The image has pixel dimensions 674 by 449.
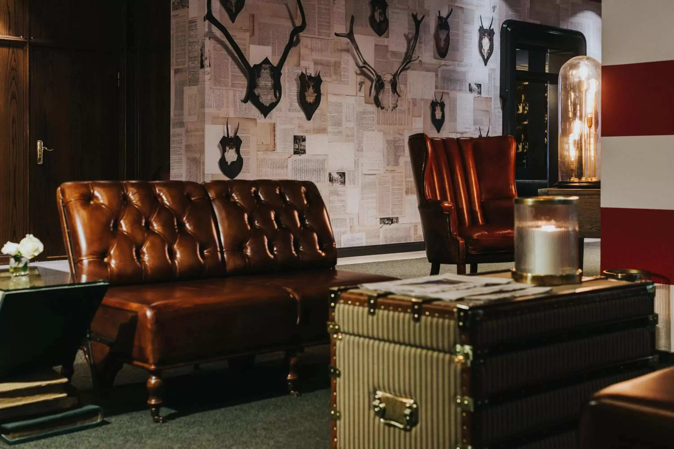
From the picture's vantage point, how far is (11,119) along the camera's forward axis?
6.77 metres

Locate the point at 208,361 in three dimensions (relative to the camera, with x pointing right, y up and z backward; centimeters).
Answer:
(-46, -49, -278)

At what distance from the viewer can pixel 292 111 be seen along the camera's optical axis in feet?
23.4

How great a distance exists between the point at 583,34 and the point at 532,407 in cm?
942

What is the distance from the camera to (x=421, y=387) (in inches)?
67.4

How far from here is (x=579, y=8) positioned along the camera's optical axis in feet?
33.6

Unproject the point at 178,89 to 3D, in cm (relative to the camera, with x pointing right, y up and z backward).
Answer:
(-139, 118, -683)

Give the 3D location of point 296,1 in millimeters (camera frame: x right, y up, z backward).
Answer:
(-374, 2045, -7141)

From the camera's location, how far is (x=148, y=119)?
7262 mm

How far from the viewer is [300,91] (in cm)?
720

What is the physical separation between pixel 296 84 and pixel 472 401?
5814 millimetres

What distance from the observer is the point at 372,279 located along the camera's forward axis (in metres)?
3.34

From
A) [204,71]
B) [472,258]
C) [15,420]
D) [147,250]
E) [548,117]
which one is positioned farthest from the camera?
[548,117]

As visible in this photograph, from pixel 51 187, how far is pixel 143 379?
4269 millimetres

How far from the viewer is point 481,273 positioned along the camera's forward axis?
2.24 meters

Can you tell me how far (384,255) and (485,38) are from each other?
2991 mm

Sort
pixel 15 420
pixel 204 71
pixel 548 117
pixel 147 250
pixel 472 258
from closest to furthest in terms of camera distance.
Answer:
pixel 15 420 → pixel 147 250 → pixel 472 258 → pixel 204 71 → pixel 548 117

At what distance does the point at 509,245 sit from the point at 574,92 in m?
1.04

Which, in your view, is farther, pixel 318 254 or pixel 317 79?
pixel 317 79

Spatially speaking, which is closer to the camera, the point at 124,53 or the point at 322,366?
the point at 322,366

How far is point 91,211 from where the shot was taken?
10.1 ft

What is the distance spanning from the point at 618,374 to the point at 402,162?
20.6 feet
